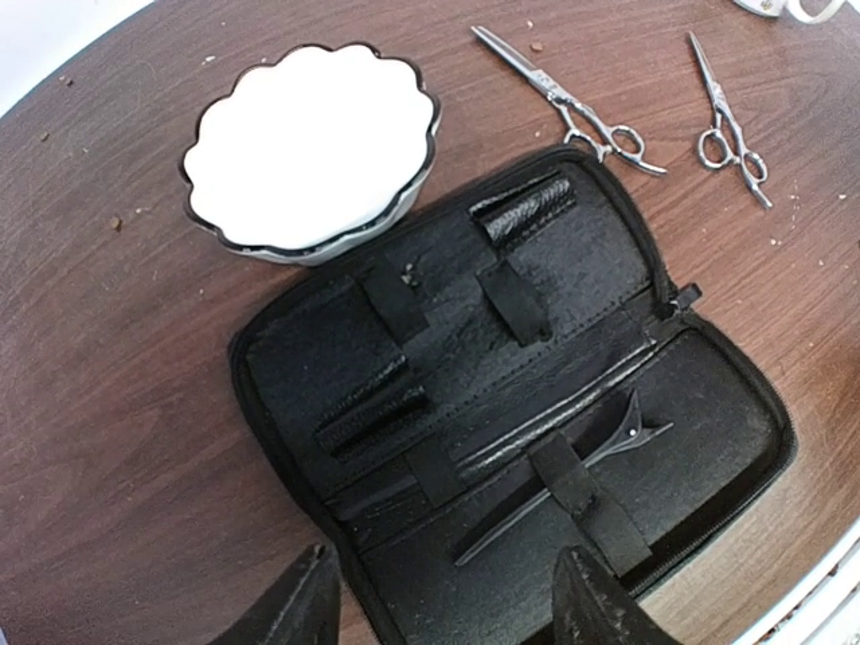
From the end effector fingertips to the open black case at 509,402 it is 4.7 inches.
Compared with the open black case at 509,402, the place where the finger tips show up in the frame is lower.
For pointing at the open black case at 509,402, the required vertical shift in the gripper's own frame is down.
